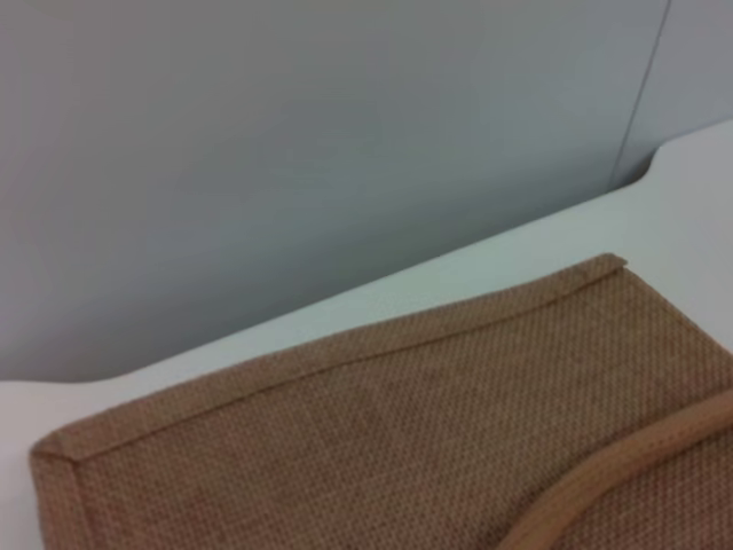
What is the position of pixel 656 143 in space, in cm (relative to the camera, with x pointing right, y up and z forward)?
(18.6, 8.4, 43.9)

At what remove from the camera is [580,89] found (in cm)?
37.3

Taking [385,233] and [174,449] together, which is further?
[385,233]

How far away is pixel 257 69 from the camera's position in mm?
272

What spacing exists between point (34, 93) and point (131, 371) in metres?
0.150

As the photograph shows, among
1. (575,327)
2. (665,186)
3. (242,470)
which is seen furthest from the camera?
(665,186)

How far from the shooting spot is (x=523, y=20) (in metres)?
0.323

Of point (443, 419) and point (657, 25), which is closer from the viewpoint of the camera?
point (443, 419)

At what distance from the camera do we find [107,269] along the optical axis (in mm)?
296

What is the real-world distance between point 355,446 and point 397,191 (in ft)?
0.446

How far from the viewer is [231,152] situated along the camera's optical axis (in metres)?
0.290

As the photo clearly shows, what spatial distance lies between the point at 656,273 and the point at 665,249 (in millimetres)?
21

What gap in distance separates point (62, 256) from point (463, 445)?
0.177m

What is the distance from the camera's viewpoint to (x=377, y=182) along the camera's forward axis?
0.341 meters

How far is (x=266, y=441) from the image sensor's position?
276mm

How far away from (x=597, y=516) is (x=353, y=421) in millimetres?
98

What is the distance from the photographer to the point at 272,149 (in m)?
0.299

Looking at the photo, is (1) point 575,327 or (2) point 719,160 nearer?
(1) point 575,327

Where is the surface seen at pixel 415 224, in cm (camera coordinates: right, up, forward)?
(3.0, 2.9, 37.4)

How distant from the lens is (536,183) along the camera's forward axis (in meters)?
0.404

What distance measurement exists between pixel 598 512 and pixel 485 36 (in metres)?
0.207

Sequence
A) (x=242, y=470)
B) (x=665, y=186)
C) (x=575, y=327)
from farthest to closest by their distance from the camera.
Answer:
(x=665, y=186)
(x=575, y=327)
(x=242, y=470)

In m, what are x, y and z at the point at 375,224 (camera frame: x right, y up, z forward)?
(0.008, 0.028, 0.359)
